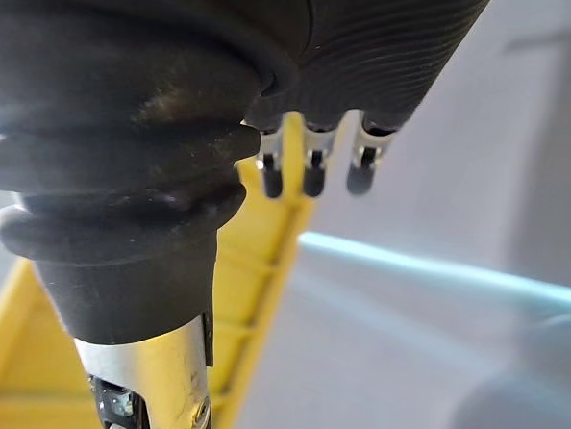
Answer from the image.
distance between the spot at 208,353 and the spot at 204,404 (centimetres): 2.0
distance between the spot at 202,116 and the spot at 224,202 (centimetres): 1.9
distance between the spot at 115,408 and the spot at 157,284 (centimetres): 4.2
depth to the spot at 208,353 (centimetres): 8.8
camera-nearest of the spot at 204,404 and the spot at 202,116: spot at 202,116
sensor-to-spot at 224,202 distance (centimetres): 6.6
the spot at 115,408 camera distance (centimetres): 7.9
